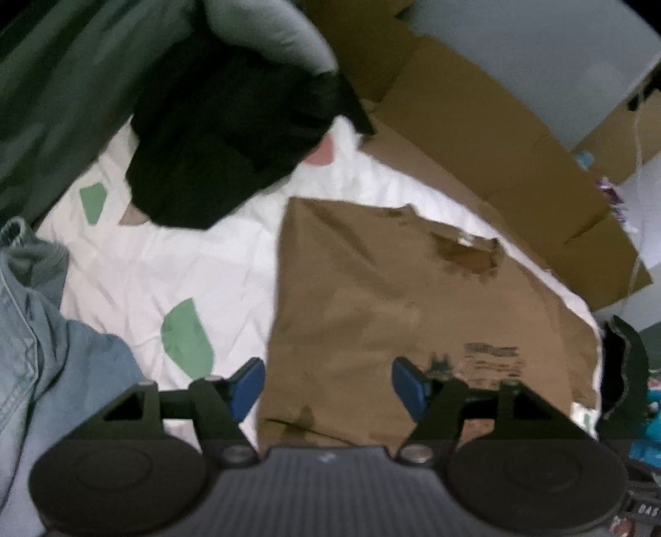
Prompt: point (519, 158) vs point (183, 226), which is further away
Response: point (519, 158)

Prompt: How far is point (293, 87) away from point (310, 312)? No need to be exact.
Response: around 26 cm

Prompt: What's the 3D distance point (242, 150) to point (450, 36)? No need to be exact.
Response: around 46 cm

Prompt: I want to know how far point (293, 87) is from the camera. No need to be exact.
Response: around 30 cm

